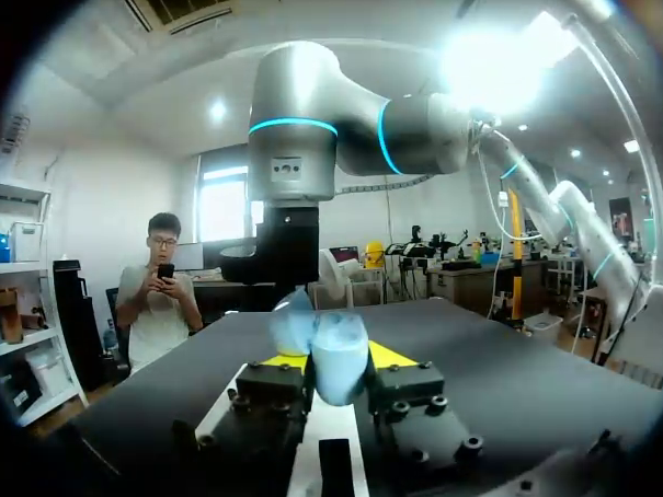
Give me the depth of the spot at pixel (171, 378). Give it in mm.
244

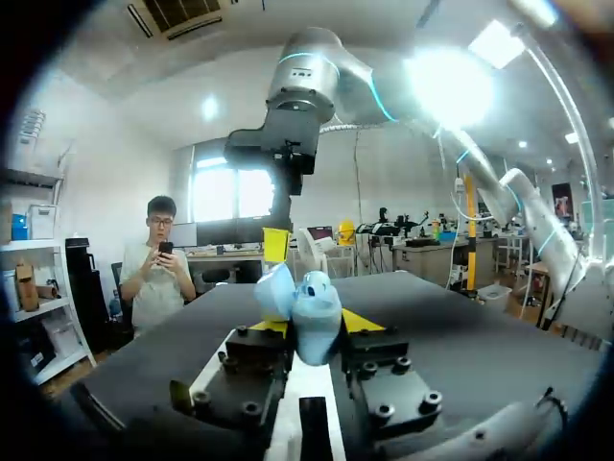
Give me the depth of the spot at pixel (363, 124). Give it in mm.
294

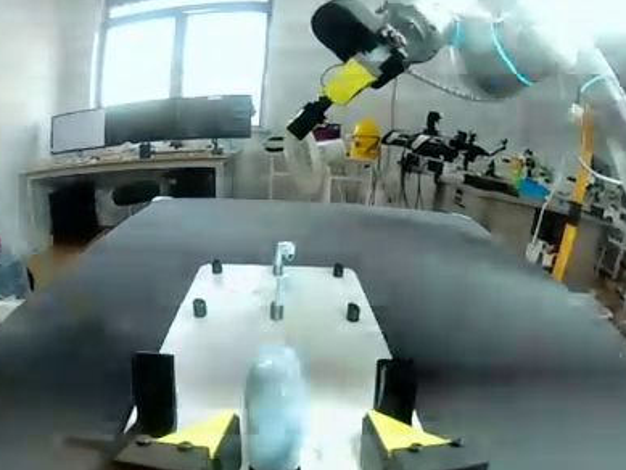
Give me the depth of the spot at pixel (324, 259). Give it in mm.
397

